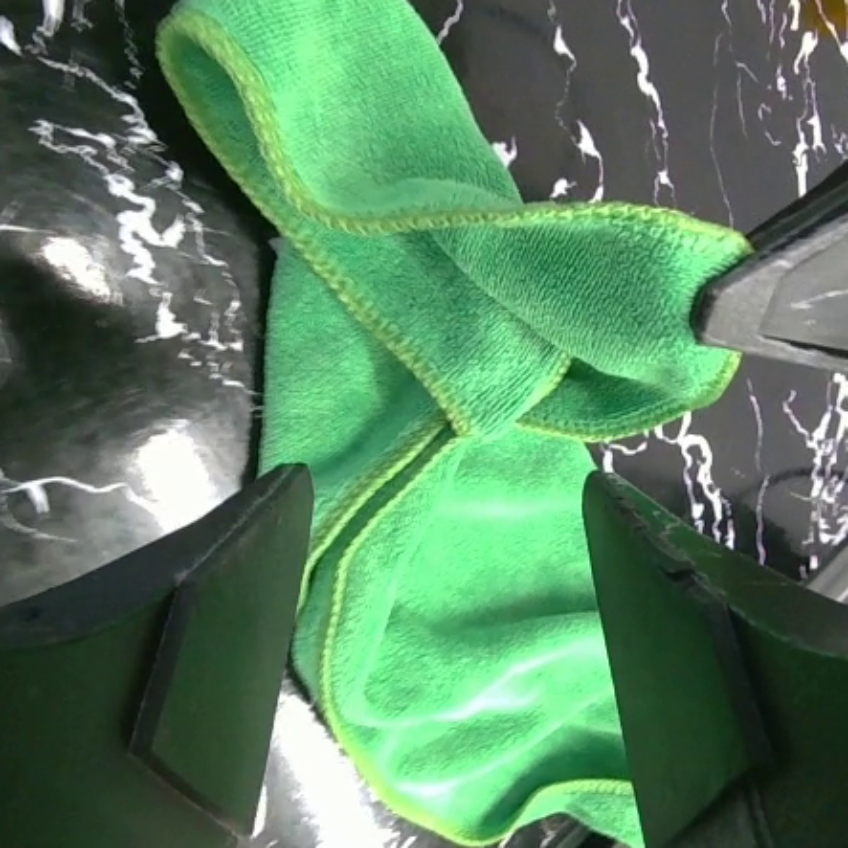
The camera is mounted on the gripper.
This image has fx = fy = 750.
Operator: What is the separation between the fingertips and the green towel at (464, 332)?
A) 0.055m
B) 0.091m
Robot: A
